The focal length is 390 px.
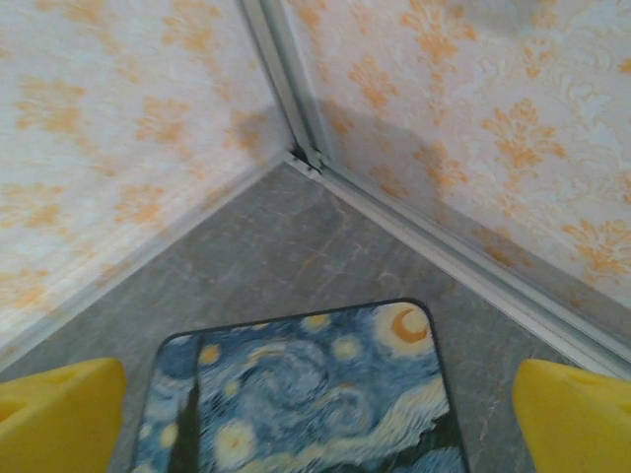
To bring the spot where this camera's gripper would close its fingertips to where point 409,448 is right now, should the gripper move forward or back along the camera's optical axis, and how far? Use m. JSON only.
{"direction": "forward", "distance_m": 0.085}

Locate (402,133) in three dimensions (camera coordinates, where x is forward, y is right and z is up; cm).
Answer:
(35.6, 7.7, 9.2)

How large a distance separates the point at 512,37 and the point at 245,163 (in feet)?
1.070

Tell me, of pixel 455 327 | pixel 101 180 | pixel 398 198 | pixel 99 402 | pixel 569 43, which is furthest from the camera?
pixel 398 198

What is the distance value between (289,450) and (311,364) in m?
0.044

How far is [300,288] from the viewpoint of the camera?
0.341 m

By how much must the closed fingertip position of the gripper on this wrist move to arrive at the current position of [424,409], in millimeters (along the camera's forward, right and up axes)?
(93, 51, -51)

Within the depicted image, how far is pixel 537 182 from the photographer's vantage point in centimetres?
26.6

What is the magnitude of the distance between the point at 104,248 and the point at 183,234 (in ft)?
0.279

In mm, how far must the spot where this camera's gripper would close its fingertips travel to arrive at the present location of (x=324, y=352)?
128

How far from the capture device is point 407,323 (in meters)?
0.216

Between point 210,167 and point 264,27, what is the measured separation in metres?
0.162

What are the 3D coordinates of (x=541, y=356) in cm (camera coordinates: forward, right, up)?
(25.7, 15.0, -8.3)

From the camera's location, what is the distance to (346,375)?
0.206 m

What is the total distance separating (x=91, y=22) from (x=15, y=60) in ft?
0.212

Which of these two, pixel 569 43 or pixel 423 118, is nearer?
pixel 569 43

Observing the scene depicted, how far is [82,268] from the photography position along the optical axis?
410 millimetres

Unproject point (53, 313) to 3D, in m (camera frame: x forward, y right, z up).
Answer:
(0.403, -0.281, -0.085)

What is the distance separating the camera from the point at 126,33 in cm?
33.2

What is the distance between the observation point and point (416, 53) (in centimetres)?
27.7

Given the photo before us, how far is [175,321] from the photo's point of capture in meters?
0.353

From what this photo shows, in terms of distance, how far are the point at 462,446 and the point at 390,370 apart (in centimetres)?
4.7

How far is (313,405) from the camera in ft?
0.660

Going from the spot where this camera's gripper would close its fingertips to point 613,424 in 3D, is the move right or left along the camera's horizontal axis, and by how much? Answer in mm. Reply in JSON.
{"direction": "right", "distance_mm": 49}

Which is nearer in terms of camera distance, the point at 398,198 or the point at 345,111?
the point at 345,111

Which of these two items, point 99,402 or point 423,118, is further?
point 423,118

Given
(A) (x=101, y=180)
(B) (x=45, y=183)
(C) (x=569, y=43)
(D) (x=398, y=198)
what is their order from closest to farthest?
(C) (x=569, y=43) < (B) (x=45, y=183) < (A) (x=101, y=180) < (D) (x=398, y=198)
